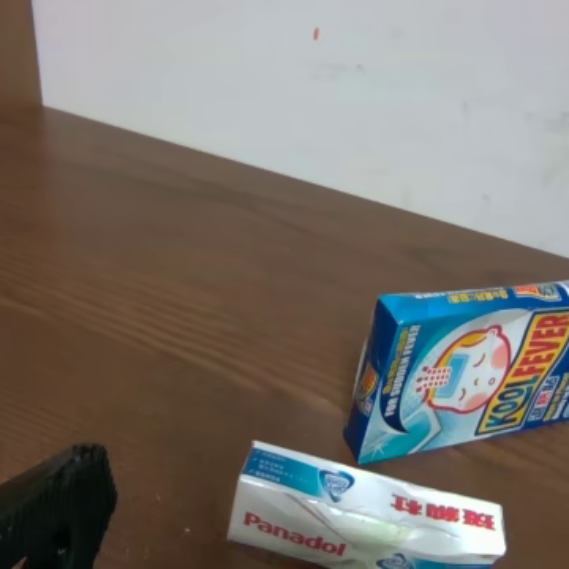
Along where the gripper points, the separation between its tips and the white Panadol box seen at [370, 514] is 0.084 meters.
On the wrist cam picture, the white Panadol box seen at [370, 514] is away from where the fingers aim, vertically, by 0.113 meters down.
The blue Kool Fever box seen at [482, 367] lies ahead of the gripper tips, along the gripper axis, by 0.176 meters.
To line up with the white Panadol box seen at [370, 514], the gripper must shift right.
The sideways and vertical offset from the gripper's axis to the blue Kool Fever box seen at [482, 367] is 0.081 meters right and 0.101 meters down.
